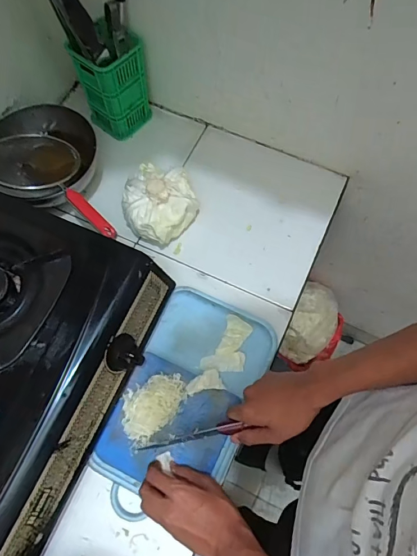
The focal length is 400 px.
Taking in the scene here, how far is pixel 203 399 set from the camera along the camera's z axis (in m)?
0.59

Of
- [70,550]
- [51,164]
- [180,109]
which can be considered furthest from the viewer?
[180,109]

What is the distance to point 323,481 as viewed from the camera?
0.45m

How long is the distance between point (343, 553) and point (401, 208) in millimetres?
630

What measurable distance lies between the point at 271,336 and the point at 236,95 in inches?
17.47

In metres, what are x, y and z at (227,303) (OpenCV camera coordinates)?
(0.032, 0.043, 0.673)

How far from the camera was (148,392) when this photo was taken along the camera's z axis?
58.0cm

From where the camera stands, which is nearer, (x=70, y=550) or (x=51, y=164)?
(x=70, y=550)

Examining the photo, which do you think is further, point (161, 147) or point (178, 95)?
point (161, 147)

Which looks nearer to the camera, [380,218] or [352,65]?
[352,65]

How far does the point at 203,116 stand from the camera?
0.81 m

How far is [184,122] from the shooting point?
83.3 cm

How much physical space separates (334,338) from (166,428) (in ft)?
2.29

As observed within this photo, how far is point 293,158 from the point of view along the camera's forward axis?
79.8 cm

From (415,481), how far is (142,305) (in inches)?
15.81

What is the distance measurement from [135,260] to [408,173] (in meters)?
0.52

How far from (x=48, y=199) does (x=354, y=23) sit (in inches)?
20.67

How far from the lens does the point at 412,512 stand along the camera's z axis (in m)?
0.32

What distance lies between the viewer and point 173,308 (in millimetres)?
672

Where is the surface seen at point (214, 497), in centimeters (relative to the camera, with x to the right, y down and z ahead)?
(0.8, 26.6, 48.4)

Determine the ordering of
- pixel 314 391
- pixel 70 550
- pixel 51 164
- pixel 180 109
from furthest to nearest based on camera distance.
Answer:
1. pixel 180 109
2. pixel 51 164
3. pixel 70 550
4. pixel 314 391

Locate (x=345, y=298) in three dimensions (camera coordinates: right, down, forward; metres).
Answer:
(0.417, 0.062, 1.211)

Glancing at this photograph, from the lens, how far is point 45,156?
73.4 cm
